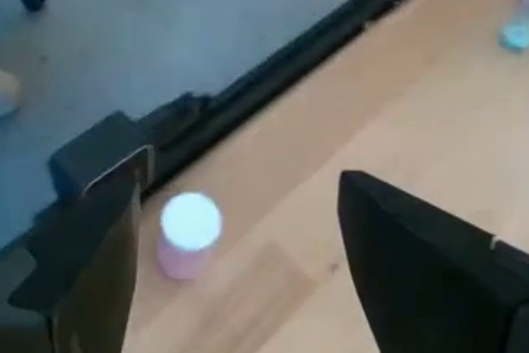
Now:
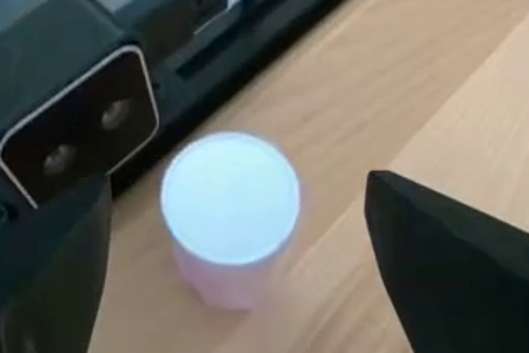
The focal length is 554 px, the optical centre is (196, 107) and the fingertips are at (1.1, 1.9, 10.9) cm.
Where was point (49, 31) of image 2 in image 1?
[109, 140]
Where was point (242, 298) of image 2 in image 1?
[187, 270]
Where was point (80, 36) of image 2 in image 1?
[122, 140]
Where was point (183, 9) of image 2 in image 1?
[173, 122]
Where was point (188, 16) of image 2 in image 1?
[175, 125]
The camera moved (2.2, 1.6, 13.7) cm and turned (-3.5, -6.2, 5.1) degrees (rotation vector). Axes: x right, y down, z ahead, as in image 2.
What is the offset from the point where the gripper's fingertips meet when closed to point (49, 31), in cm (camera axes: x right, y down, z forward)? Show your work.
In image 1: (109, 140)
Lens distortion: small
With the camera's turn undone = (109, 140) rotated by (3.5, 6.2, -5.1) degrees = (171, 111)
Disparity in x = 171 - 49 = 122 px
Pixels from centre = 171 - 196 = -25 px
Depth = (focal length × move right - pixels from centre × move ahead) / disparity = (554 × 2.2 - (-25) × 13.7) / 122 = (1218.8 - (-342.5)) / 122 = 1561.3 / 122 = 12.8 cm
Right of the camera = (x - centre x) × depth / focal length = (49 - 196) × 12.8 / 554 = -3.4 cm
Down from the camera = (y - centre y) × depth / focal length = (31 - 107) × 12.8 / 554 = -1.8 cm
From the fingertips = (right, down, depth) - fingertips = (-3.4, -1.8, 12.8) - (1.1, 1.9, 10.9) = (-4.5, -3.7, 1.9) cm
Between the fingers? no
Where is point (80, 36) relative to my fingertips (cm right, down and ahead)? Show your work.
In image 1: (122, 140)
Lens distortion: small
With the camera's turn undone = (122, 140) rotated by (3.5, 6.2, -5.1) degrees = (184, 110)
Disparity in x = 184 - 80 = 104 px
Pixels from centre = 184 - 196 = -12 px
Depth = (focal length × move right - pixels from centre × move ahead) / disparity = (554 × 2.2 - (-12) × 13.7) / 104 = (1218.8 - (-164.4)) / 104 = 1383.2 / 104 = 13.3 cm
Right of the camera = (x - centre x) × depth / focal length = (80 - 196) × 13.3 / 554 = -2.8 cm
Down from the camera = (y - centre y) × depth / focal length = (36 - 107) × 13.3 / 554 = -1.7 cm
From the fingertips = (right, down, depth) - fingertips = (-2.8, -1.7, 13.3) - (1.1, 1.9, 10.9) = (-3.9, -3.6, 2.4) cm
Between the fingers? no
